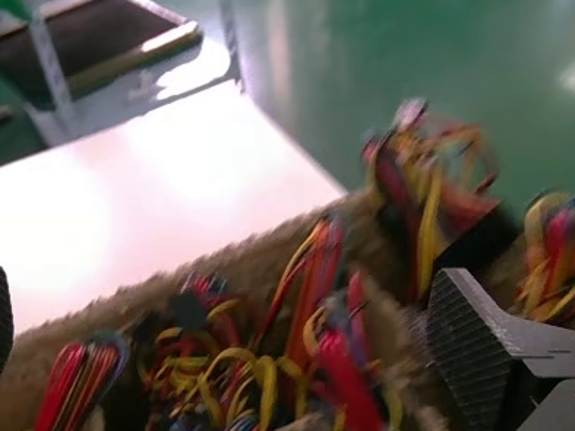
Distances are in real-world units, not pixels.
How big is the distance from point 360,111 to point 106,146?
1163 mm

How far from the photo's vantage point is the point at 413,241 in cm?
38.9

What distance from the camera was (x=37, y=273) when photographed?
790 mm

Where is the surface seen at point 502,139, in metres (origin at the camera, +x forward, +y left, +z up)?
(1.857, -0.567, 0.203)

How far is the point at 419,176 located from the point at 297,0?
8.160ft

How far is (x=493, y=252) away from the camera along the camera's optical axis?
36.9 cm

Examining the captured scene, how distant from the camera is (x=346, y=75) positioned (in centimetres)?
221.9

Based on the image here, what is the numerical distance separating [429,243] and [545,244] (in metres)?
0.070

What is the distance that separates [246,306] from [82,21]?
1815mm

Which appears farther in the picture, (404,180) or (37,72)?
(37,72)

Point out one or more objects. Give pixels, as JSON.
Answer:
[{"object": "wire bundles", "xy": [239, 386]}]

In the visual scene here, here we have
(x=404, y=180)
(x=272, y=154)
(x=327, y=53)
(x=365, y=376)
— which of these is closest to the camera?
(x=365, y=376)

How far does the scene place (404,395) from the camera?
31.0 centimetres

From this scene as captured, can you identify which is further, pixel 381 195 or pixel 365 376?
pixel 381 195

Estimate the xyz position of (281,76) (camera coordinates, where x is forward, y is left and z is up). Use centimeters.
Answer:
(225.1, 3.0, 47.7)

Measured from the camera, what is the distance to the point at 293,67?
229.3 centimetres

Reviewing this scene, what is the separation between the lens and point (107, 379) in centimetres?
32.5

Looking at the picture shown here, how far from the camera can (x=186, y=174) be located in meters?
0.933
